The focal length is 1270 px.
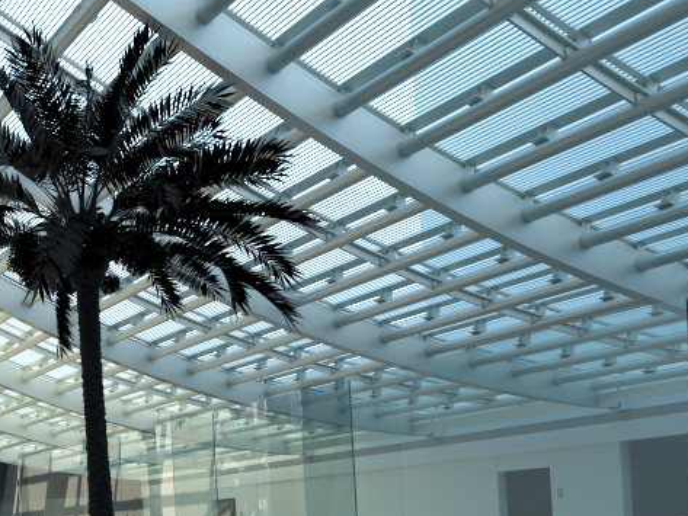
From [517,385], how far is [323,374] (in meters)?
16.6

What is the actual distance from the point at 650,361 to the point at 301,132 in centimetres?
837

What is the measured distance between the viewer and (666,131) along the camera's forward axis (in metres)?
14.7

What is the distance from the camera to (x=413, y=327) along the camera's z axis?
21.6 meters

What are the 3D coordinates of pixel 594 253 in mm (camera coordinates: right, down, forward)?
(3183, -3, 17097)

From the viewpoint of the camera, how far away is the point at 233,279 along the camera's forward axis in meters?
13.2

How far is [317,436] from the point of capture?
11163 mm

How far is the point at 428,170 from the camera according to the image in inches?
629

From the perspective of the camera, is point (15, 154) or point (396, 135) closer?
point (15, 154)

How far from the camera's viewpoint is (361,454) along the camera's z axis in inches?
441

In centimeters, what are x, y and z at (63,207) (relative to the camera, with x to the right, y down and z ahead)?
(-276, -51, 1262)

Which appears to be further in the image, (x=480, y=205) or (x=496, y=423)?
(x=480, y=205)

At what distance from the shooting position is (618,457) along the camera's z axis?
28.0 ft

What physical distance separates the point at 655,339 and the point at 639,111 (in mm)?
5809

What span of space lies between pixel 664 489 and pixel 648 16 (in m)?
5.63

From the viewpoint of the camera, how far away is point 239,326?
23173mm

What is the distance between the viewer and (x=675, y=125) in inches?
551

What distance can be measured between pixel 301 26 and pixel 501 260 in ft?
16.8

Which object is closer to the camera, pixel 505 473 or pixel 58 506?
pixel 505 473

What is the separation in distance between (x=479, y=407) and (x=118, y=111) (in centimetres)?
636

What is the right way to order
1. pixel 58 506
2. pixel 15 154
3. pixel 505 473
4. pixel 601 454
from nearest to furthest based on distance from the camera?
pixel 601 454 → pixel 505 473 → pixel 15 154 → pixel 58 506

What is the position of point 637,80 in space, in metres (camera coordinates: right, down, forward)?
(2.95, -1.73, 13.99)

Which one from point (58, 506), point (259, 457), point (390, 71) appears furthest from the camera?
point (58, 506)
